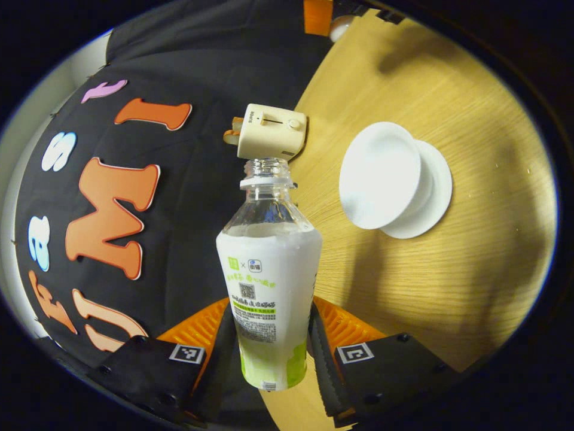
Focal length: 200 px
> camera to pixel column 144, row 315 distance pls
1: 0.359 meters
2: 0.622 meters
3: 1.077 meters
1
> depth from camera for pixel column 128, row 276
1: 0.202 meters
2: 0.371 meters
2
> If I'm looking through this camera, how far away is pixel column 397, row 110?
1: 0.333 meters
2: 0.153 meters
2
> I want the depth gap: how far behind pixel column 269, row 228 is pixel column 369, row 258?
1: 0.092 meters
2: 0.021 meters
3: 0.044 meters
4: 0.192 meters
1
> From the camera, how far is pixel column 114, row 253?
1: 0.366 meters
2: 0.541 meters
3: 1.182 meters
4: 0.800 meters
1
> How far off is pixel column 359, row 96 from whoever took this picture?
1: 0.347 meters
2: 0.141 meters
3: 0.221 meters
3
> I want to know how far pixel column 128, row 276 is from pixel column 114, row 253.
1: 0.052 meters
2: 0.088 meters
2
